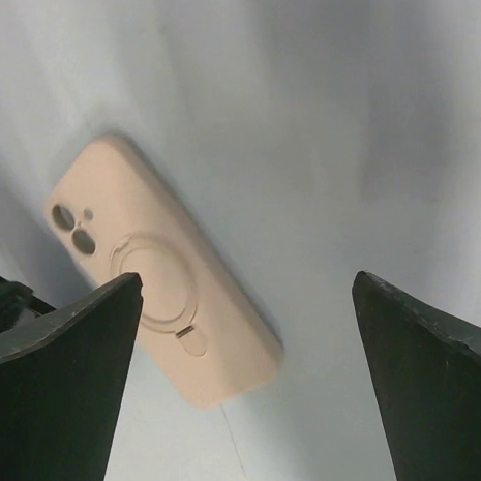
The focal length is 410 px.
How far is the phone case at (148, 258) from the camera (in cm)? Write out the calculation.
Actual span ≈ 15.5 cm
Opposite edges: (73, 162), (251, 388)
Apparent span = sqrt((251 - 73)^2 + (388 - 162)^2) = 288 px
Distance = focal length * actual span / apparent span = 410 * 15.5 / 288 = 22.1 cm
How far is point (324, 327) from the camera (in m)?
0.19
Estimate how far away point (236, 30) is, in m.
0.17
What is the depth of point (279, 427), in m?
0.23
